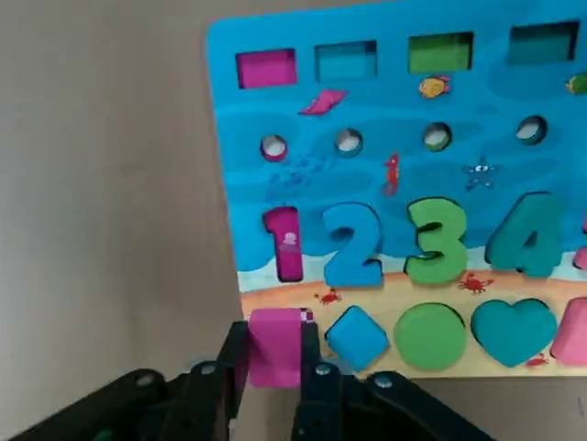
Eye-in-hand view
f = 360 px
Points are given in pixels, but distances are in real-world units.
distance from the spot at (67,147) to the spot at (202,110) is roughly 0.069 m
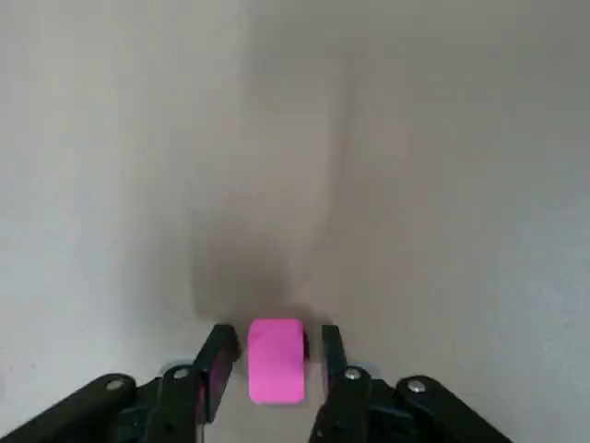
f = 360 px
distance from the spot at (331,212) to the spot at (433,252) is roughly 0.046 m
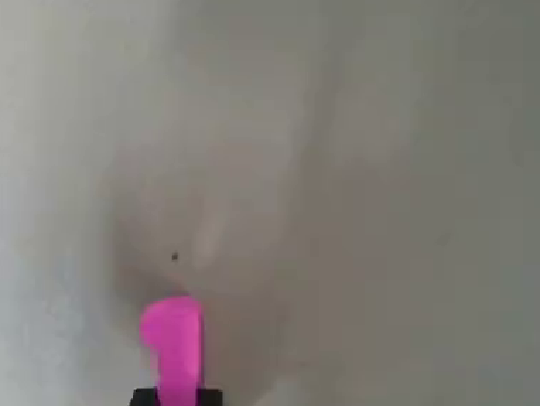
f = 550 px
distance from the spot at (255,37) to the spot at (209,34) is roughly 0.012 m
